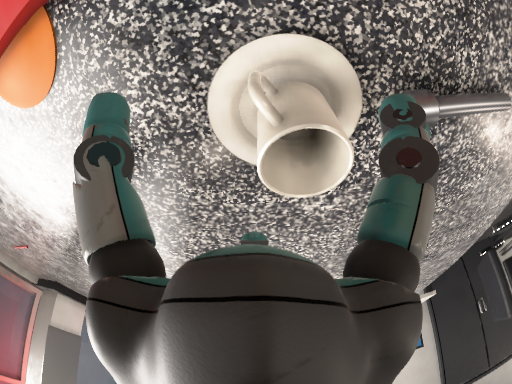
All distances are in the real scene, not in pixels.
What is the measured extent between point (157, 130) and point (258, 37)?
0.559 feet

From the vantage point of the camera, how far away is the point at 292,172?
24.4 cm

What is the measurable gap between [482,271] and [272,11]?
2.074 metres

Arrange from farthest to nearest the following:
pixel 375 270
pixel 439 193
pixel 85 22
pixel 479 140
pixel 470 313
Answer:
pixel 470 313 → pixel 439 193 → pixel 479 140 → pixel 85 22 → pixel 375 270

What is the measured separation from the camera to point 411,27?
0.165 meters

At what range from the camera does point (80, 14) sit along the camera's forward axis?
0.144 metres

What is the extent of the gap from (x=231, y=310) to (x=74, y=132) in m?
0.371

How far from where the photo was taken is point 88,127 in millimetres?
72

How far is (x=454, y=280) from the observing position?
2478 millimetres

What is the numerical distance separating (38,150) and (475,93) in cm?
70.1

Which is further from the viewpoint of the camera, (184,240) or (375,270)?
(184,240)

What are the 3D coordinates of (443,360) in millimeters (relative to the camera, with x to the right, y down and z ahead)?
(2616, 2351, 1823)

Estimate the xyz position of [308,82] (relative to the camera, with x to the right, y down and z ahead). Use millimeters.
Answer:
(57, -118, 226)

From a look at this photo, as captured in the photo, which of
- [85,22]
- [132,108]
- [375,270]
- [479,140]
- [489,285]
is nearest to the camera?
[375,270]

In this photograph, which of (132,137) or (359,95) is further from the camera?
(132,137)

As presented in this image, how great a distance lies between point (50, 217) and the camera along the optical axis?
43.8 centimetres

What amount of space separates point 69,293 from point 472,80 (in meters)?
1.972

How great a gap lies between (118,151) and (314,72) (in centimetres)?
21.4

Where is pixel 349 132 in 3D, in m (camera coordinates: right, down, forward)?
(0.117, -0.075, 0.267)

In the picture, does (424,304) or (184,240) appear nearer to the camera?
(184,240)

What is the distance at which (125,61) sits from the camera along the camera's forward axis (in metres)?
0.199

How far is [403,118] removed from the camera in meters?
0.077

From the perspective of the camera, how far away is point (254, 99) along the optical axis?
163 millimetres
